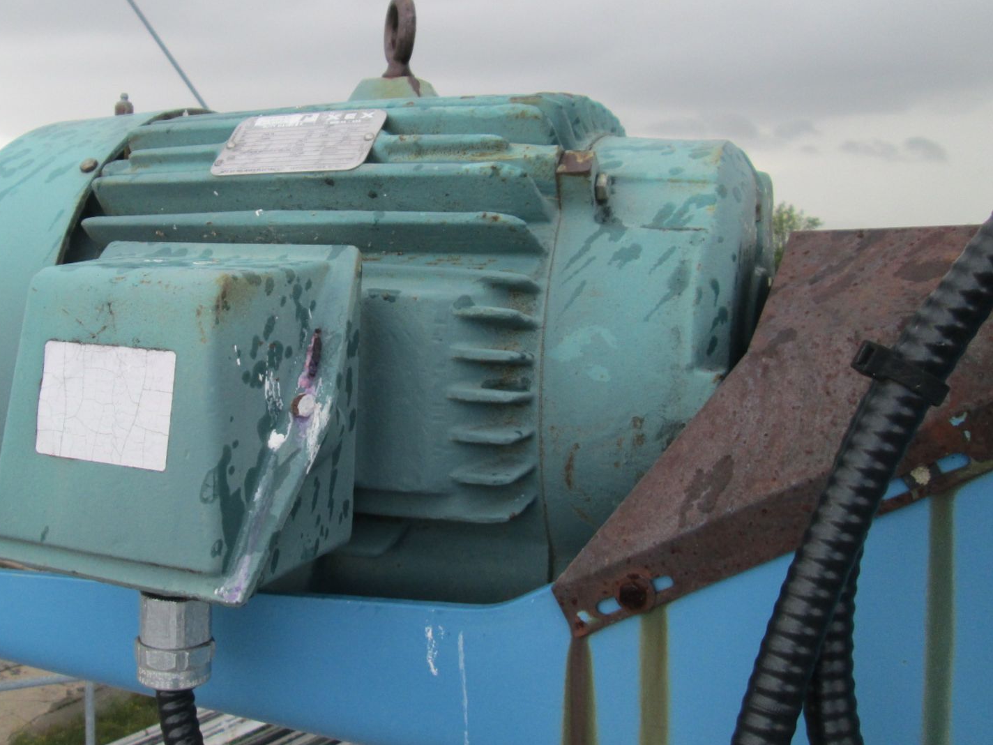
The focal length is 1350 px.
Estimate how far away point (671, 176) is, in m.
0.955
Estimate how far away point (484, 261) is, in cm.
92.7
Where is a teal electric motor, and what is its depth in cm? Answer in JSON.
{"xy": [330, 336], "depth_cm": 87.2}
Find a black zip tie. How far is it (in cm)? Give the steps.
Position in the image: (899, 372)
Edge pixels: (856, 352), (947, 395)
Span in pixels = sqrt((947 - 856)^2 + (395 - 352)^2) = 101 px
True span ≈ 4.9 cm
Depth = focal length * true span / span in pixels = 1350 * 4.9 / 101 = 65.5 cm
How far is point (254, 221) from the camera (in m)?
1.000
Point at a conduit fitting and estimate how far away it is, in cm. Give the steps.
Position in the image: (173, 643)
Edge pixels: (171, 599), (176, 690)
Span in pixels = sqrt((176 - 171)^2 + (690 - 599)^2) = 91 px
True span ≈ 5.7 cm
Depth = focal length * true span / span in pixels = 1350 * 5.7 / 91 = 84.6 cm
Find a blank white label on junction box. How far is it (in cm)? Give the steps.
Position in the image: (107, 403)
Edge pixels: (40, 391), (171, 417)
Span in pixels = sqrt((171 - 40)^2 + (417 - 391)^2) = 134 px
True span ≈ 7.9 cm
Depth = focal length * true span / span in pixels = 1350 * 7.9 / 134 = 79.6 cm
